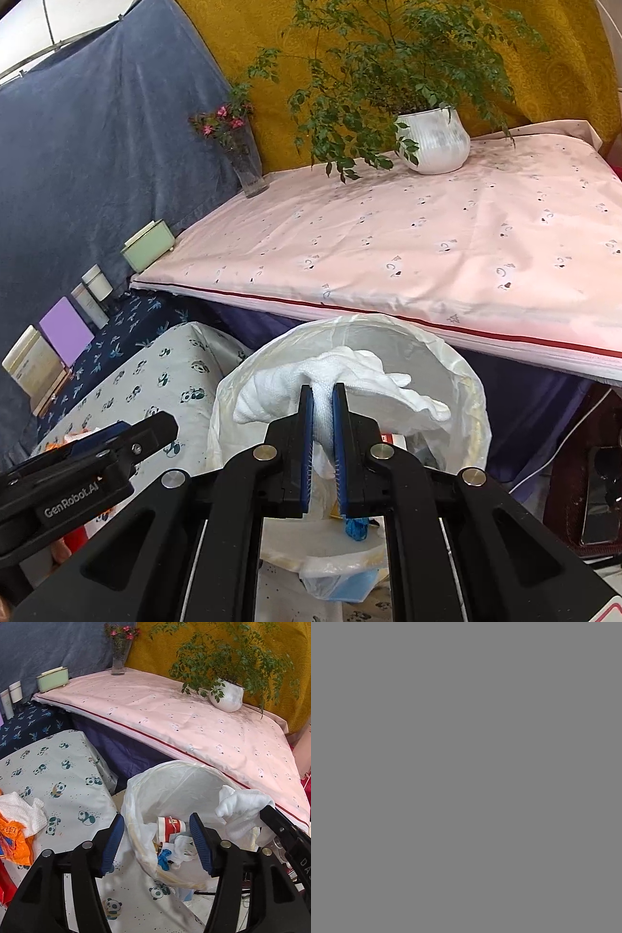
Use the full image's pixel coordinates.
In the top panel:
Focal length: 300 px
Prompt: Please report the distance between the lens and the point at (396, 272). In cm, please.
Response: 31.4 centimeters.

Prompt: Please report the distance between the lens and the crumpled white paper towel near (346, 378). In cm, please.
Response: 12.7 centimeters.

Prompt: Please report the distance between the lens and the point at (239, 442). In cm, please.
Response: 26.7 centimeters.

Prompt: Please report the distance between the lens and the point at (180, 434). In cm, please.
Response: 30.2 centimeters.

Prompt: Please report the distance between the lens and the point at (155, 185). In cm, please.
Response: 98.5 centimeters.

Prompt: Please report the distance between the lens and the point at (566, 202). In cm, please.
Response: 28.5 centimeters.

